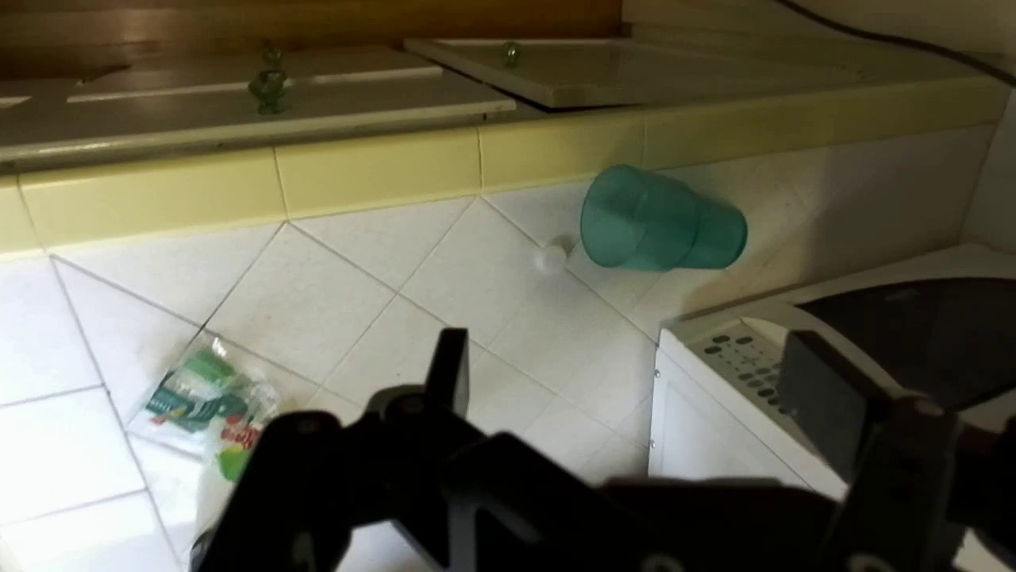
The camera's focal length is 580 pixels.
Query: So how long's the cup?
Result: About 0.154 meters
Query: Could you tell me the width of the cup?
Result: About 0.081 meters
Query: Depth-wise, which is further back, the microwave or the cup?
Result: The microwave
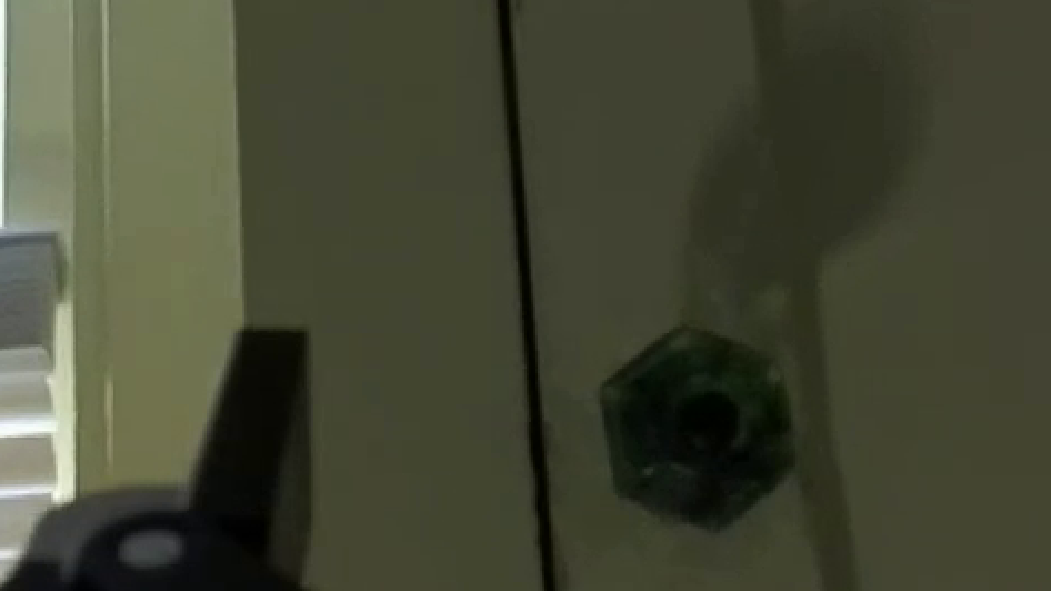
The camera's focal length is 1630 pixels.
Query: Could you tell me the width of the knob?
Result: About 0.027 meters
